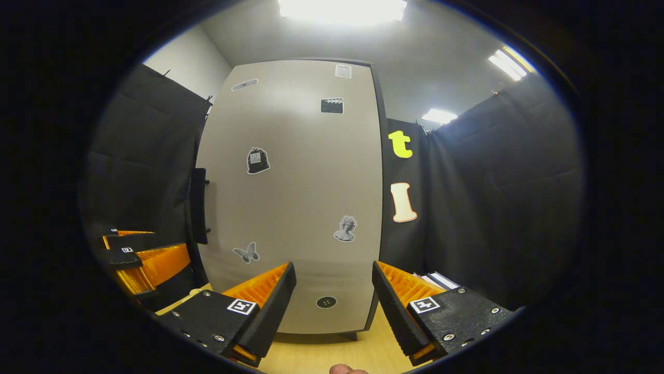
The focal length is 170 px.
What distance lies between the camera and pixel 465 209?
0.56 meters

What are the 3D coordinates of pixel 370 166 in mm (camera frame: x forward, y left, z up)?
(273, -63, 47)

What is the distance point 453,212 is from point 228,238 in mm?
818

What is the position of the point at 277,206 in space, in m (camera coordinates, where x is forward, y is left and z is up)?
(0.249, 0.086, -0.028)

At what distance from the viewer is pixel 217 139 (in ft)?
0.78

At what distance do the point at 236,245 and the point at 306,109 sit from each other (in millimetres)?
297

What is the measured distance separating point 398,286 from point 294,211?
0.20 meters

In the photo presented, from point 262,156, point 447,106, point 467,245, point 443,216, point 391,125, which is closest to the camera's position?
point 262,156

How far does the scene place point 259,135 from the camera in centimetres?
25.2

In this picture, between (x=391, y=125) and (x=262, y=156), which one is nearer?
(x=262, y=156)

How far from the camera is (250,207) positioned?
0.24 metres

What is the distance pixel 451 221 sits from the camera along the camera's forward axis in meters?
0.60

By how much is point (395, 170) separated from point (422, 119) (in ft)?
1.79

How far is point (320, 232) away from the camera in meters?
0.25

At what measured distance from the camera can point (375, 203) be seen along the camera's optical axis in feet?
0.88

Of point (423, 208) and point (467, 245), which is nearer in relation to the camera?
point (467, 245)

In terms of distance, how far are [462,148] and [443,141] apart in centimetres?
14.1

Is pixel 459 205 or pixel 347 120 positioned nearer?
pixel 347 120

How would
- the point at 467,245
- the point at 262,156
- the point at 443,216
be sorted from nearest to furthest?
the point at 262,156
the point at 467,245
the point at 443,216

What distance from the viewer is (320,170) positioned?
10.33 inches

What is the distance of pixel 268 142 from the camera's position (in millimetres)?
254

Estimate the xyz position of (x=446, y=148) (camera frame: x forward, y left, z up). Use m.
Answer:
(0.703, -0.602, 0.253)

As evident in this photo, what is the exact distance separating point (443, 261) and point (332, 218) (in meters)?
0.67
